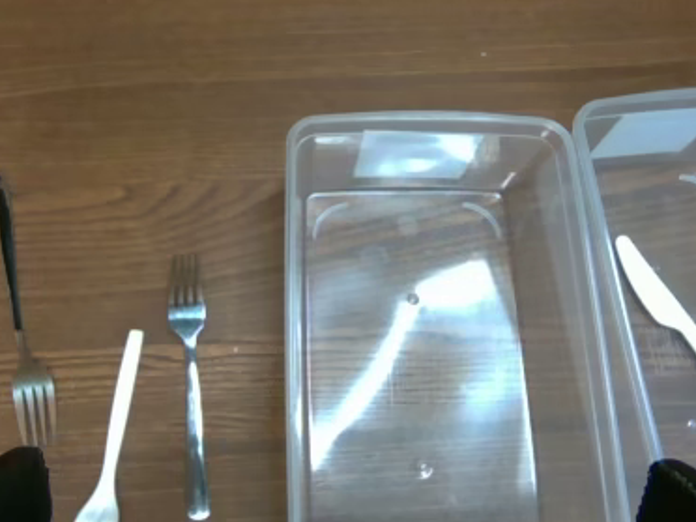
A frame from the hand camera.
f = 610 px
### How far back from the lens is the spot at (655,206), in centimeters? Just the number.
49.2

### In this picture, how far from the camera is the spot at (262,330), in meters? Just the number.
0.439

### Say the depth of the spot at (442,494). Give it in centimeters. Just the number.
41.8

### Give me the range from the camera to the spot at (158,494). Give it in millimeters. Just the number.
402

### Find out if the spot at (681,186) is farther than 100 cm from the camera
No

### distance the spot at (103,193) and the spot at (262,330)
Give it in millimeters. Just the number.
160

